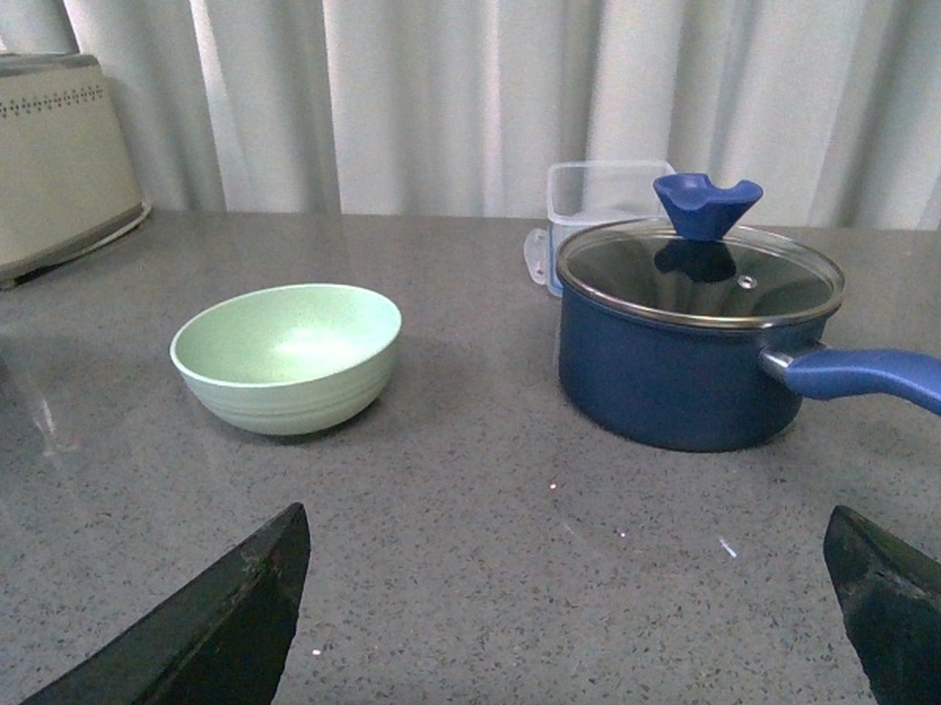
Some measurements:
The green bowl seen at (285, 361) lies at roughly 441 millimetres from the camera.
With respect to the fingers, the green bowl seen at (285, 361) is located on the left.
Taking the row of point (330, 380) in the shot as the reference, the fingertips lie below it.
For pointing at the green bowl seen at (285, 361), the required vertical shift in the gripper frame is down.
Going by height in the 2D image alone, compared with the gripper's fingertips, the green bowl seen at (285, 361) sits higher.
